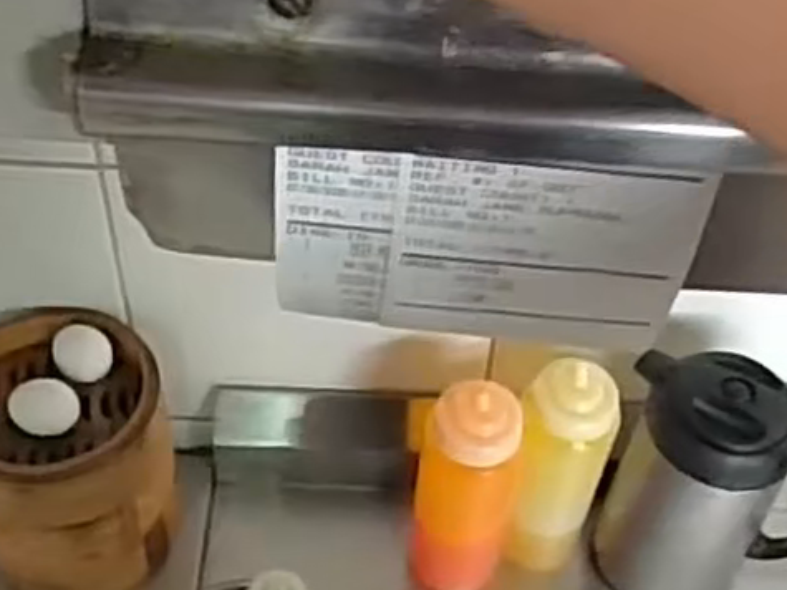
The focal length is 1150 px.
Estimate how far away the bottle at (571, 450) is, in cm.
96.0
